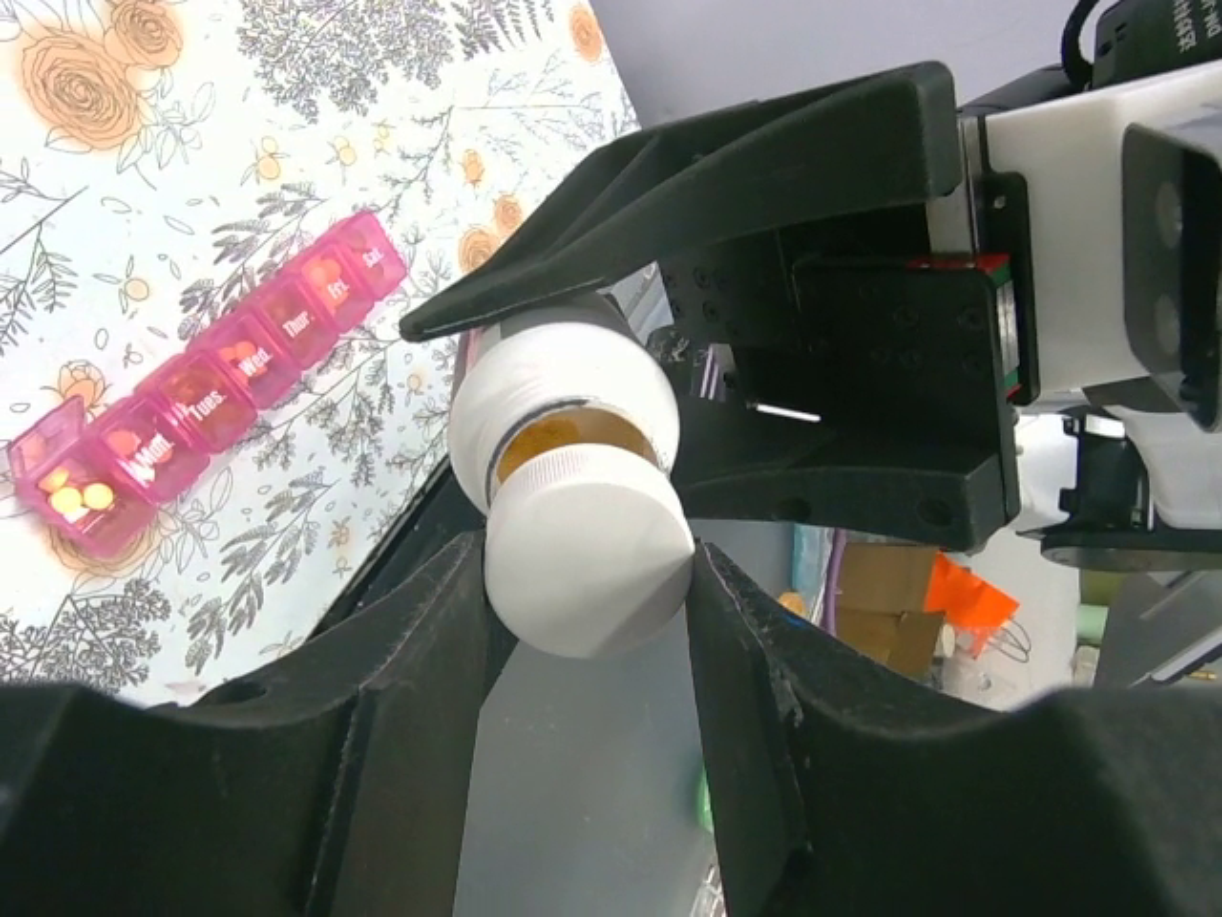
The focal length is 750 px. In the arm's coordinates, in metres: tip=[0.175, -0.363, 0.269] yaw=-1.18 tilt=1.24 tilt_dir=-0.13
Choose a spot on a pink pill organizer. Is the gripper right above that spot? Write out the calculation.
Pink pill organizer: at (96, 478)
Spot straight below the gripper: (589, 556)
Error right in the picture ≈ -0.003 m
Error up in the picture ≈ 0.023 m
Picture right, in the arm's axes = (cos(yaw), sin(yaw)) = (cos(-1.18), sin(-1.18)) = (0.381, -0.925)
Picture up, in the arm's axes = (-sin(yaw), cos(yaw)) = (0.925, 0.381)
Move = error right × picture right + error up × picture up = -0.003 × (0.381, -0.925) + 0.023 × (0.925, 0.381) = (0.020, 0.012) m
Goal = tip + move = (0.175, -0.363) + (0.020, 0.012) = (0.195, -0.351) m
Length of the move = √(0.020² + 0.012²) = 0.023 m
Lined up (within 0.02 m)? 0.023 ≥ 0.02, so no
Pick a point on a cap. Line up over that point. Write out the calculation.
Cap: at (587, 553)
Spot straight below the gripper: (589, 556)
Error right in the picture ≈ -0.014 m
Error up in the picture ≈ 0.001 m
Picture right, in the arm's axes = (cos(yaw), sin(yaw)) = (cos(-1.18), sin(-1.18)) = (0.381, -0.925)
Picture up, in the arm's axes = (-sin(yaw), cos(yaw)) = (0.925, 0.381)
Move = error right × picture right + error up × picture up = -0.014 × (0.381, -0.925) + 0.001 × (0.925, 0.381) = (-0.004, 0.013) m
Goal = tip + move = (0.175, -0.363) + (-0.004, 0.013) = (0.171, -0.350) m
Length of the move = √((-0.004)² + 0.013²) = 0.014 m
Lined up before the move (within 0.02 m)? 0.014 < 0.02, so yes
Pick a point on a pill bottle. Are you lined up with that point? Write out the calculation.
Pill bottle: at (562, 409)
Spot straight below the gripper: (589, 556)
Error right in the picture ≈ -0.009 m
Error up in the picture ≈ 0.029 m
Picture right, in the arm's axes = (cos(yaw), sin(yaw)) = (cos(-1.18), sin(-1.18)) = (0.381, -0.925)
Picture up, in the arm's axes = (-sin(yaw), cos(yaw)) = (0.925, 0.381)
Move = error right × picture right + error up × picture up = -0.009 × (0.381, -0.925) + 0.029 × (0.925, 0.381) = (0.023, 0.019) m
Goal = tip + move = (0.175, -0.363) + (0.023, 0.019) = (0.198, -0.344) m
Length of the move = √(0.023² + 0.019²) = 0.030 m
Lined up (within 0.02 m)? 0.030 ≥ 0.02, so no
